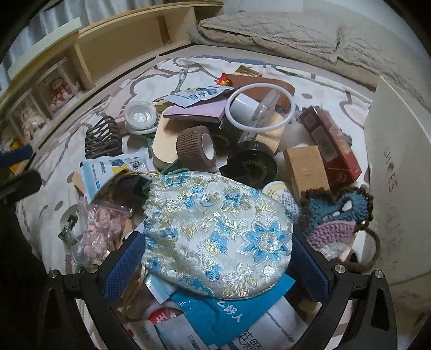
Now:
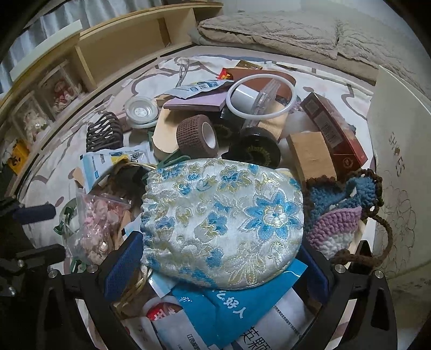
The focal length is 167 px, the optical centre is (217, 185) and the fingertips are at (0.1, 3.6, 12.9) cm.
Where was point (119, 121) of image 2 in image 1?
[117, 125]
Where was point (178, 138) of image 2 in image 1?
[178, 149]
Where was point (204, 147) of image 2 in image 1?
[203, 159]
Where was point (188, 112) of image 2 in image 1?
[188, 121]
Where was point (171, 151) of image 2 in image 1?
[171, 161]
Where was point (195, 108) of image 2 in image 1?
[195, 118]
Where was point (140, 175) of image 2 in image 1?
[141, 185]
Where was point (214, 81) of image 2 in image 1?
[213, 88]
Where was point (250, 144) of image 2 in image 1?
[248, 158]
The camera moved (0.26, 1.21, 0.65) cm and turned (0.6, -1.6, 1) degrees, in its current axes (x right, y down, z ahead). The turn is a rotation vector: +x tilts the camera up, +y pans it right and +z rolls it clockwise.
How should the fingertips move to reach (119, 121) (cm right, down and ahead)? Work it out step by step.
In image 1: (117, 125)
Lens distortion: too large to triangulate
Estimated depth ≈ 21.3 cm
Right of the camera ≈ -15.3 cm
Down from the camera ≈ -10.1 cm
Offset = (right, down, depth) - fingertips = (-15.3, -10.1, 21.3) - (0.1, 3.6, 12.9) = (-15.4, -13.7, 8.4) cm
Would closing now pinch that exact spot? no
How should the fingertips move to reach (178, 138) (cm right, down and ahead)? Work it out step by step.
In image 1: (178, 149)
Lens distortion: small
With the camera's turn undone = (178, 149) rotated by (-0.6, 1.6, -1) degrees = (182, 152)
Disparity in y = 152 - 138 = 14 px
Pixels from centre = 152 - 185 = -33 px
Depth = (focal length × move down - pixels from centre × move ahead) / disparity = (167 × 1.21 - (-33) × 0.65) / 14 = (202.07 - (-21.45)) / 14 = 223.52 / 14 = 16.0 cm
Right of the camera ≈ -3.9 cm
Down from the camera ≈ -4.7 cm
Offset = (right, down, depth) - fingertips = (-3.9, -4.7, 16.0) - (0.1, 3.6, 12.9) = (-4.0, -8.3, 3.1) cm
Would closing now pinch that exact spot? no
